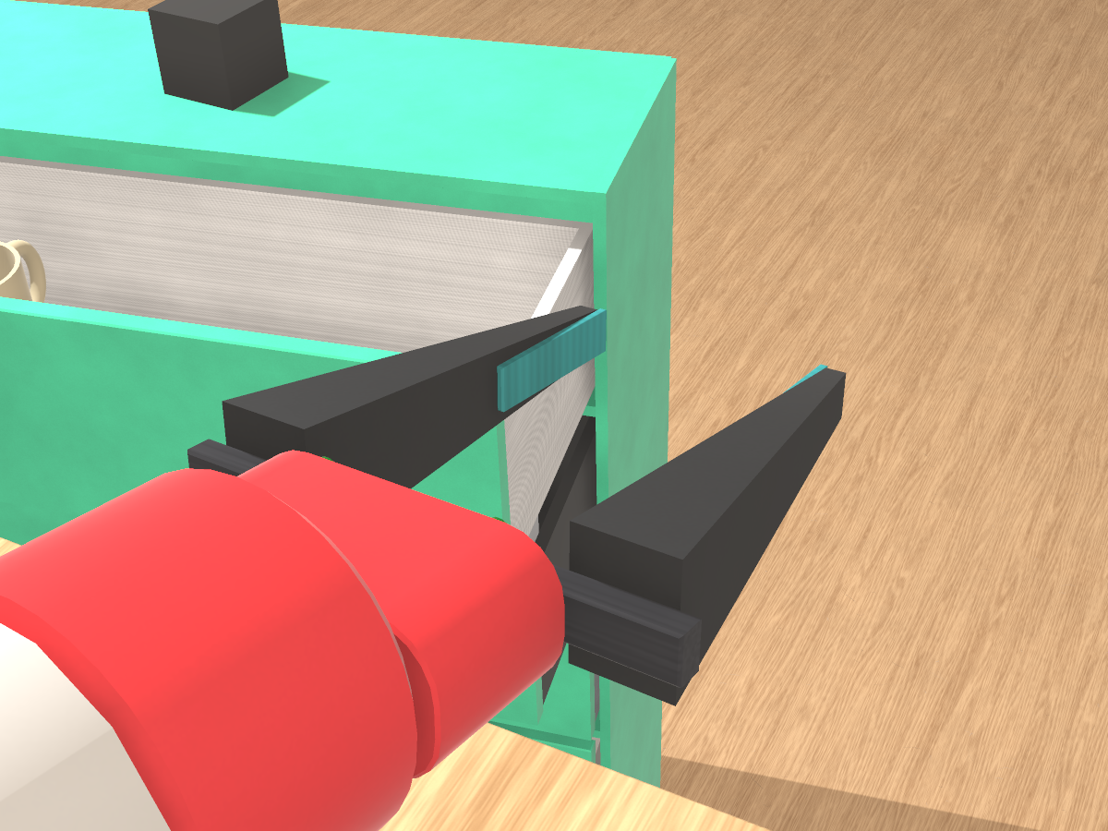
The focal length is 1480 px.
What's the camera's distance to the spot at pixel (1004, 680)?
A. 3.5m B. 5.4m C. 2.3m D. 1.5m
D.
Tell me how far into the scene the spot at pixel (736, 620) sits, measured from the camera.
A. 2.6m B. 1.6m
B.
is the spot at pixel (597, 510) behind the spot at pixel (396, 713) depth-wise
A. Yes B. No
A.
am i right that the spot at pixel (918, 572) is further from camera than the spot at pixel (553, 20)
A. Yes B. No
B.
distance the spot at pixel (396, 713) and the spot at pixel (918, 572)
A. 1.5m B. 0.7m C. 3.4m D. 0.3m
A.
